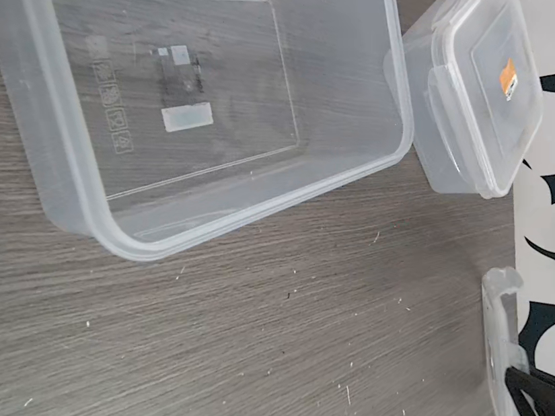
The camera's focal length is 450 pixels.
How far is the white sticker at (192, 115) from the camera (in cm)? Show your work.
True size ≈ 3.2 cm
Edges: (163, 120), (211, 113)
Size in pixels = √((211 - 163)² + (120 - 113)²) = 49 px
Distance = focal length × true size / size in pixels = 450 × 3.2 / 49 = 29.4 cm
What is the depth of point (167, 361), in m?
0.284
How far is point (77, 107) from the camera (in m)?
0.157
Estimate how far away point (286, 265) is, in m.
0.356
